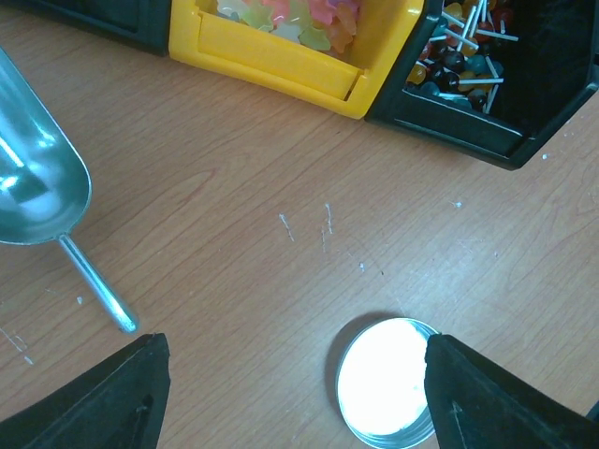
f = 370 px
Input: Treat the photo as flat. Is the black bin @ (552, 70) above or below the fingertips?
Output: In the photo, the black bin @ (552, 70) is above the fingertips.
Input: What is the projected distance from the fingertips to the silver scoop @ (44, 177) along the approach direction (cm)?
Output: Close to 11.3 cm.
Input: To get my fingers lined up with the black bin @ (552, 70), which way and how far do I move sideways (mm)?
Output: Probably 164 mm to the right.
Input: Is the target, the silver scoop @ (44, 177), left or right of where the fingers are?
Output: Pretty sure it's left.
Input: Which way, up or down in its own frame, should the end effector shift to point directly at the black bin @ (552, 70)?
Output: It's up.
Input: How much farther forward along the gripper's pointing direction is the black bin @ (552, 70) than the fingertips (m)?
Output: 0.184 m in the pointing direction.
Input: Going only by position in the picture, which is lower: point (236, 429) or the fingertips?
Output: Point (236, 429) is lower in the picture.
